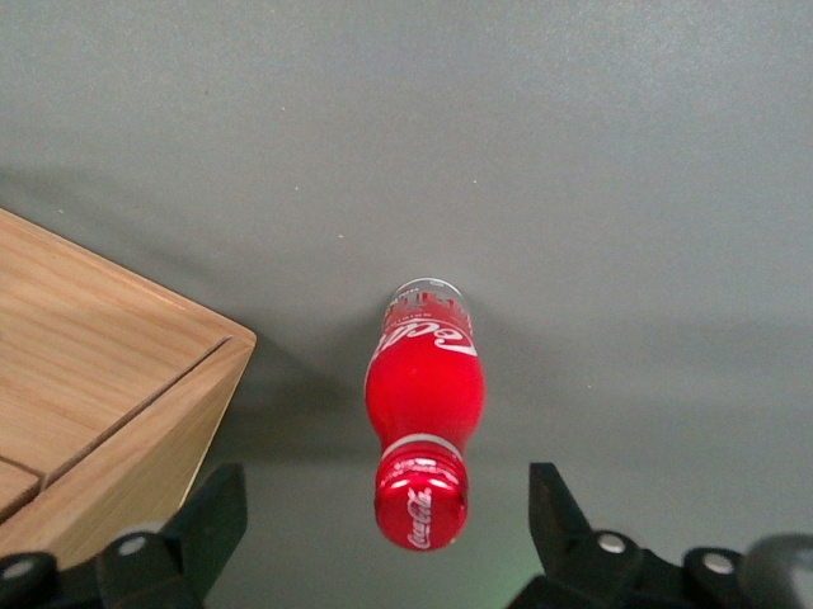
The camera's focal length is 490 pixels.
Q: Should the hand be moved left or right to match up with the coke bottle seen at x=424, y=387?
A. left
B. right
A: B. right
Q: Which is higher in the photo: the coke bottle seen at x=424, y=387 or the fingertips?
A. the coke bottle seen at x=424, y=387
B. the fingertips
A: A. the coke bottle seen at x=424, y=387
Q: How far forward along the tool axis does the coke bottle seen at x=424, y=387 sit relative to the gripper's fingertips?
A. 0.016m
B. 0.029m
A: B. 0.029m
